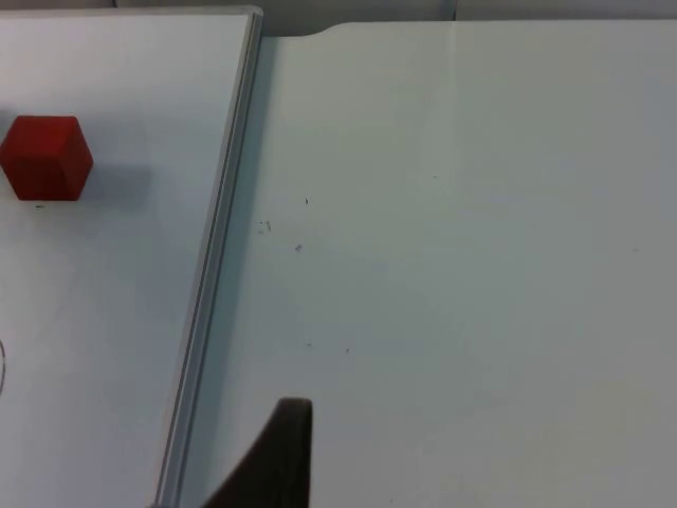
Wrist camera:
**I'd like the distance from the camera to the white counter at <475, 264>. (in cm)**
The white counter at <475, 264> sits about 50 cm away.

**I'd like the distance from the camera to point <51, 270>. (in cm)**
Point <51, 270> sits about 49 cm away.

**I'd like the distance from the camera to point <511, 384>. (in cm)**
Point <511, 384> sits about 43 cm away.

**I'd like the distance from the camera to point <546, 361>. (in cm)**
Point <546, 361> sits about 44 cm away.

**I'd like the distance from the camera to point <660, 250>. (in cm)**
Point <660, 250> sits about 50 cm away.

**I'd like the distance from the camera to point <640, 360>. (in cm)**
Point <640, 360> sits about 44 cm away.

